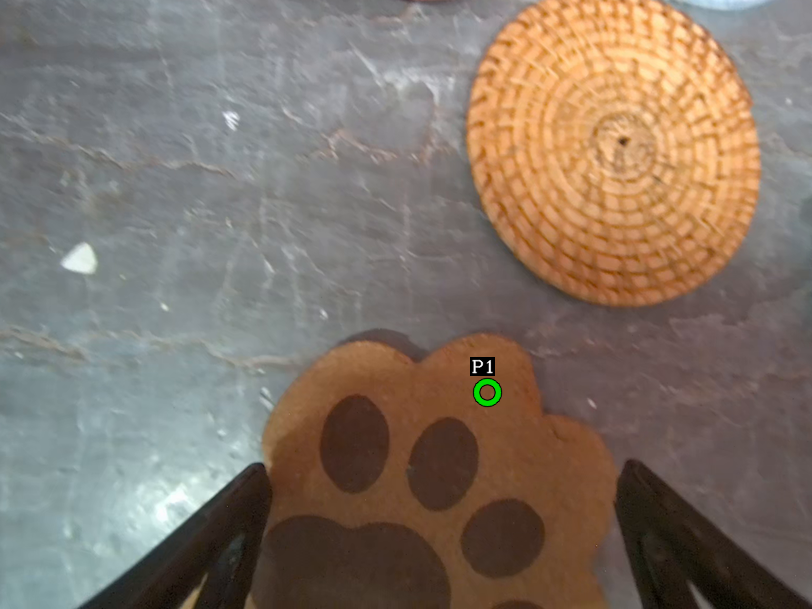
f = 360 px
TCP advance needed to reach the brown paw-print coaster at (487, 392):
2 cm
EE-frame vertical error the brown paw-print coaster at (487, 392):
up 1 cm
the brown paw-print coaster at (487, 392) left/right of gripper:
right
